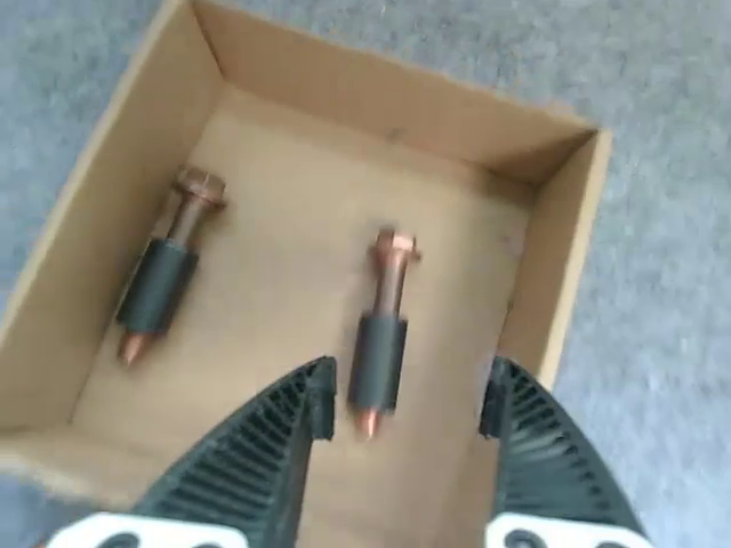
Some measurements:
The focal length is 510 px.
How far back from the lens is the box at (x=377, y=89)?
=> 0.192 meters
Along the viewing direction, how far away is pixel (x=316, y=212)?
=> 0.210 meters
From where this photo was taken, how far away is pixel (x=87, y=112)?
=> 0.217 meters
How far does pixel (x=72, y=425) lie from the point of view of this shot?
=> 0.186 meters
